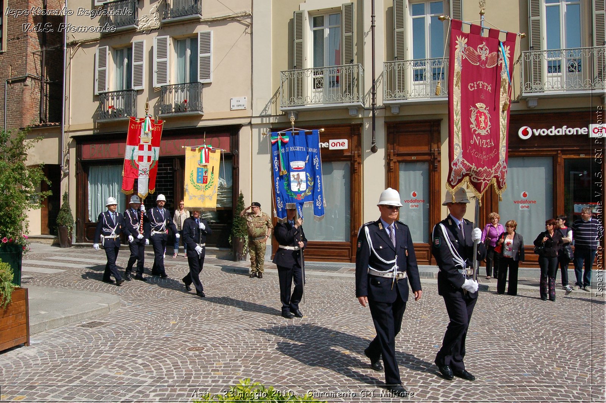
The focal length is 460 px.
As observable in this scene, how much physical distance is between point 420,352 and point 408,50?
1121 centimetres

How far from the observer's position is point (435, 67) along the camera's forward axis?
14.2 m

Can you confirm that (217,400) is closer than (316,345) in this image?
Yes

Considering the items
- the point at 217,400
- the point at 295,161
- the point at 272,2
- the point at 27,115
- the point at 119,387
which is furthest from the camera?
the point at 27,115

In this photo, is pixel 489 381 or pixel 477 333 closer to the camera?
pixel 489 381

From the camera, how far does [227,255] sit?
15969 millimetres

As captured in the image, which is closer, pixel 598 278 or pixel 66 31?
pixel 598 278

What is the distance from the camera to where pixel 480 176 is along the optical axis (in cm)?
776

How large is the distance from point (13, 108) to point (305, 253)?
14020 millimetres

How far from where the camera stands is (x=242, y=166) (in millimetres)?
16062

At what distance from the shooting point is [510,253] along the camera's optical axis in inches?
386

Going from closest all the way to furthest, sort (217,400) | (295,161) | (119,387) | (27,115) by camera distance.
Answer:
(217,400), (119,387), (295,161), (27,115)

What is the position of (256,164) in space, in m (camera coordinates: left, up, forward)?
(1.60, 1.27, 15.91)

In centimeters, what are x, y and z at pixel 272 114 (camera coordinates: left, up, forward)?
(105, 300, 1578)

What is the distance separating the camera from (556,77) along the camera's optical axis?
1349 centimetres

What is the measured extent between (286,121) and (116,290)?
26.3 feet

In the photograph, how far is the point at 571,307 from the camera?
880 centimetres

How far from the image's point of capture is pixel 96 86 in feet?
60.6

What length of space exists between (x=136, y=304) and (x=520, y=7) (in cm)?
1355

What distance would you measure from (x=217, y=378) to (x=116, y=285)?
6.66 metres

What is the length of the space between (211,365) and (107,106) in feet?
51.1

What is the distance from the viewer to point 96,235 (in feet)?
34.9

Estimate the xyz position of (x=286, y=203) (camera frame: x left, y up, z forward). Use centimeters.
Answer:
(32, -4, 873)
